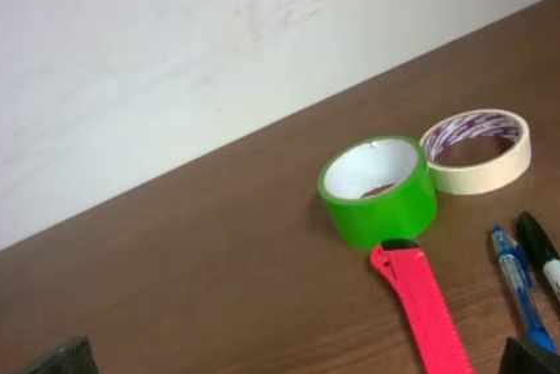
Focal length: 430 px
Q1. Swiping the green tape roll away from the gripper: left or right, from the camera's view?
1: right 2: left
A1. 1: right

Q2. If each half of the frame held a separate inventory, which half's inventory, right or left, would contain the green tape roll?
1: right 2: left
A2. 1: right

